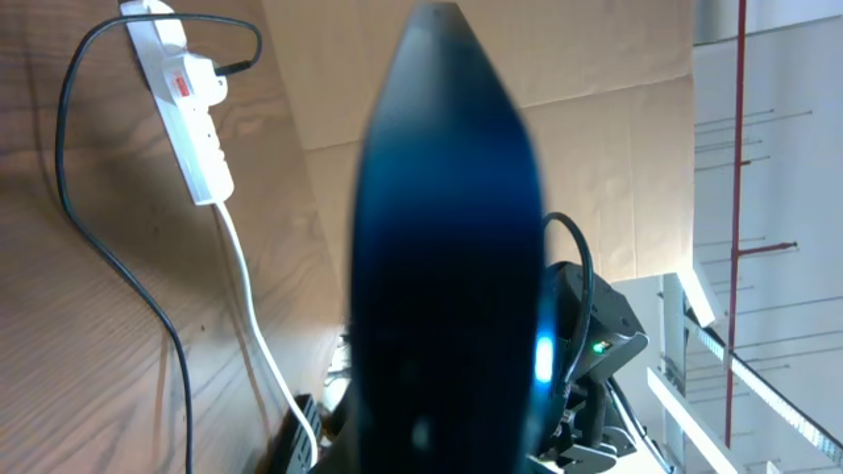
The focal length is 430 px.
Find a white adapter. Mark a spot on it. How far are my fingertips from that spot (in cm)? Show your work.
Where the fingertips would meet: pixel (419, 388), depth ≈ 9.5 cm
White adapter: pixel (186, 84), depth ≈ 41.4 cm
Forward = object depth - fingertip depth = 41.4 - 9.5 = 31.9 cm
Right of the fingertips ≈ -23.1 cm
Down from the fingertips ≈ -18.2 cm
Straight-line distance = sqrt(forward^2 + right^2 + down^2) = sqrt(31.9^2 + (-23.1)^2 + (-18.2)^2) = 43.4 cm
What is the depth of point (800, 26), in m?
2.634
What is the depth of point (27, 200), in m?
0.283
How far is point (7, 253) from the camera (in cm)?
26.4
